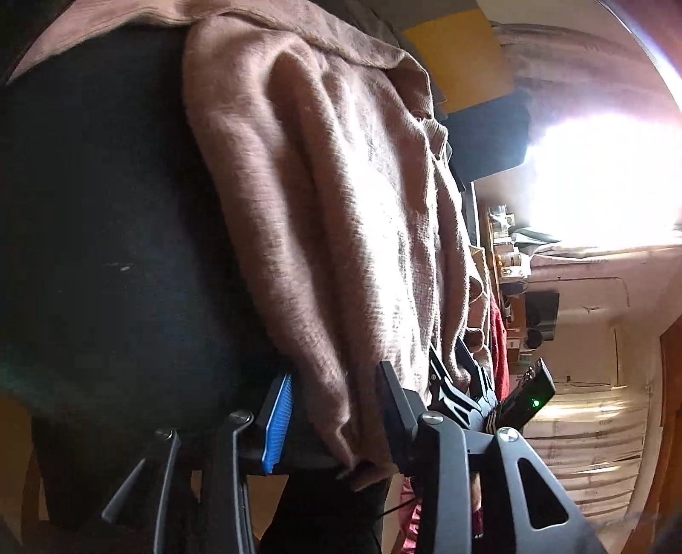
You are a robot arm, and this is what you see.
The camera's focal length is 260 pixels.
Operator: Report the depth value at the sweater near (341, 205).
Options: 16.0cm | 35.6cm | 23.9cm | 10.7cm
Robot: 10.7cm
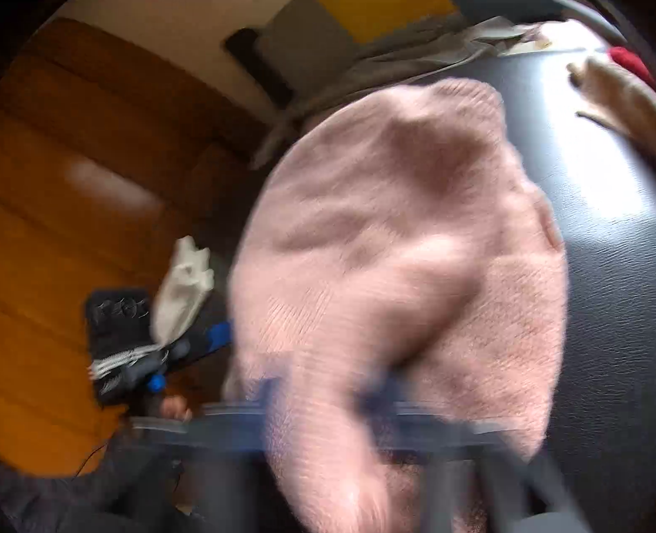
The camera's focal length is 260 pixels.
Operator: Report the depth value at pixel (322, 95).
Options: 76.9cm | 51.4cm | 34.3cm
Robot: 76.9cm
